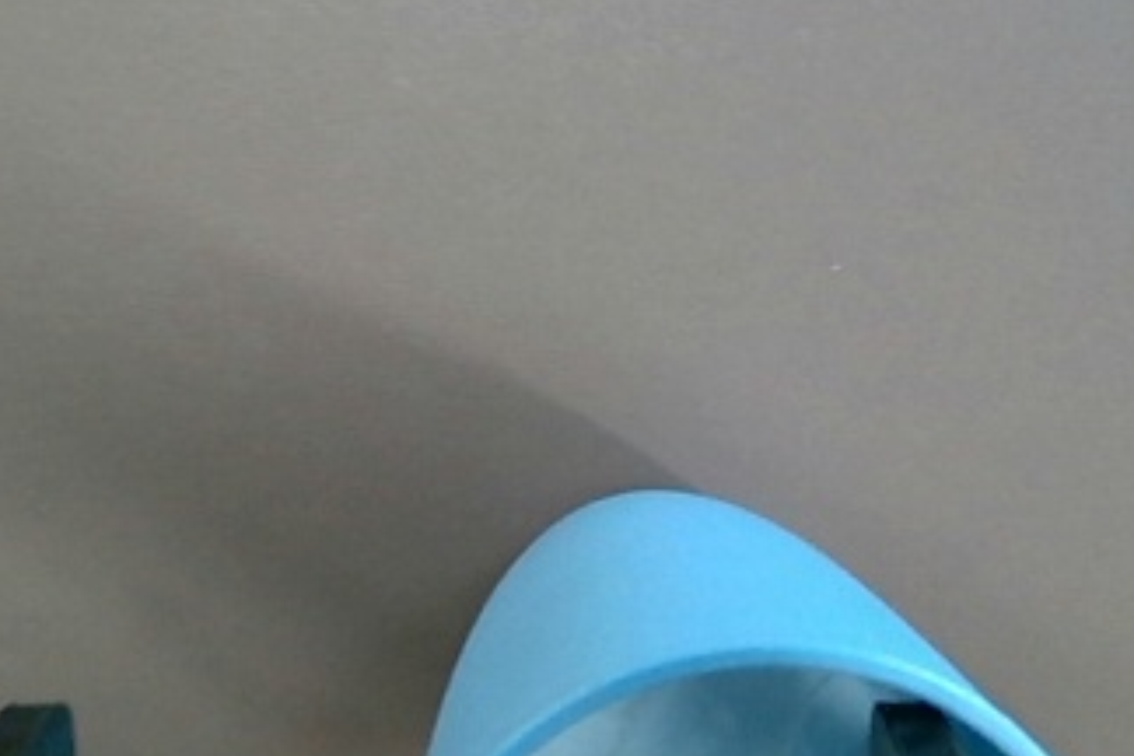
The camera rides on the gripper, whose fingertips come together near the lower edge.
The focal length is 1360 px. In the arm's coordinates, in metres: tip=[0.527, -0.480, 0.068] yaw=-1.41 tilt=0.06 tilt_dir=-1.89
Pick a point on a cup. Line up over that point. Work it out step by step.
Cup: at (638, 666)
Where the gripper would land: (475, 734)
Gap right in the picture ~ 0.019 m
Gap up in the picture ~ 0.015 m
Picture right, in the arm's axes = (cos(yaw), sin(yaw)) = (cos(-1.41), sin(-1.41)) = (0.160, -0.987)
Picture up, in the arm's axes = (-sin(yaw), cos(yaw)) = (0.987, 0.160)
Move = gap right * picture right + gap up * picture up = 0.019 * (0.160, -0.987) + 0.015 * (0.987, 0.160) = (0.018, -0.016) m
Target = tip + move = (0.527, -0.480) + (0.018, -0.016) = (0.545, -0.496) m
Length of the move = sqrt(0.018**2 + (-0.016)**2) = 0.024 m
Lined up before the move (within 0.02 m)? 0.024 >= 0.02, so no
